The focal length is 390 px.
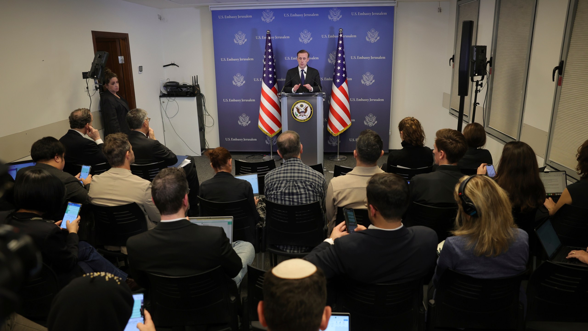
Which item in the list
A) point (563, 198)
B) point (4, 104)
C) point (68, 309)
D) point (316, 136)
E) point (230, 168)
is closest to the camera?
point (68, 309)

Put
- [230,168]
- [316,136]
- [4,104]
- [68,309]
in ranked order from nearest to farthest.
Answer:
[68,309]
[230,168]
[4,104]
[316,136]

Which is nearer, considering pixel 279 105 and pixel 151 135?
pixel 151 135

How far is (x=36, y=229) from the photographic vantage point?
205 centimetres

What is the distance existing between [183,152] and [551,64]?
6.08 meters

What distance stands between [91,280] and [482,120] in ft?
19.2

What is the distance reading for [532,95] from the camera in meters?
4.39

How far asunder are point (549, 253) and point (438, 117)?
215 inches

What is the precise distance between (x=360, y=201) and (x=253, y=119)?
5.13 metres

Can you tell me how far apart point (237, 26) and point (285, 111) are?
2.01 meters

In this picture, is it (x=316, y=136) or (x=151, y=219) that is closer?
(x=151, y=219)

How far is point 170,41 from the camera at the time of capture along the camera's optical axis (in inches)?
293

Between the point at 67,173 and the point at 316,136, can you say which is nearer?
the point at 67,173

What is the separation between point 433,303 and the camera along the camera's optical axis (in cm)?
193

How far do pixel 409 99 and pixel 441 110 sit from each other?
65cm

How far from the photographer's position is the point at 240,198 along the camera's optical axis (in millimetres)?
2947

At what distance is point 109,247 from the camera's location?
9.70 ft

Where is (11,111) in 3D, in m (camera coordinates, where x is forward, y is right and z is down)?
(4.11, -3.00, -0.57)

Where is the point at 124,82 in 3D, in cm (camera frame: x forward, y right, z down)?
(642, -281, -138)

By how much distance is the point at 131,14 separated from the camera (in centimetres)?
648

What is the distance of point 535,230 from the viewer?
7.63ft

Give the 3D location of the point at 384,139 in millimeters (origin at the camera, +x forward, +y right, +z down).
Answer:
(7430, 1734, -496)

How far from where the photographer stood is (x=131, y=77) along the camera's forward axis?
6.45 meters
